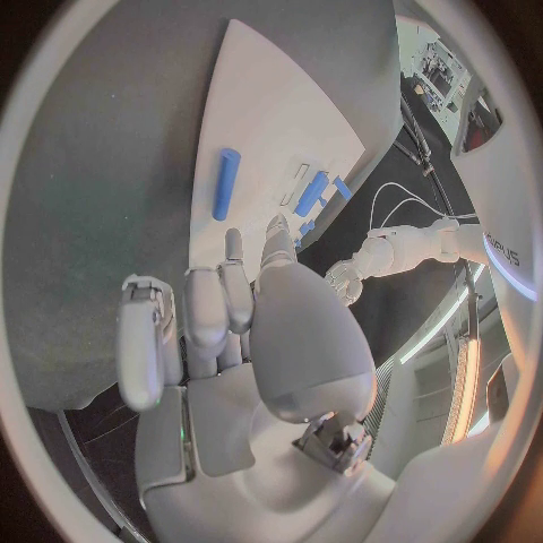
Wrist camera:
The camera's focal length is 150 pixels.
What's the z-distance of pixel 229,215 from the camera in mm? A rough figure will do.
156
Pixel 354,204 further away than pixel 238,171? (Y/N)
Y
distance from pixel 196,130 to pixel 226,186 in mm? A rough figure will do.
39
distance from camera to pixel 226,186 in mm? A rough figure will do.
104
Which sits closer to the camera, pixel 214,170 or pixel 375,290, in this frame?
pixel 214,170
Roughly how far is pixel 214,170 from pixel 354,204 in the actual scene in mm? A rough figure will do.
769
How far are pixel 238,171 and pixel 229,215 from each other in mm? A rough figure will do.
45
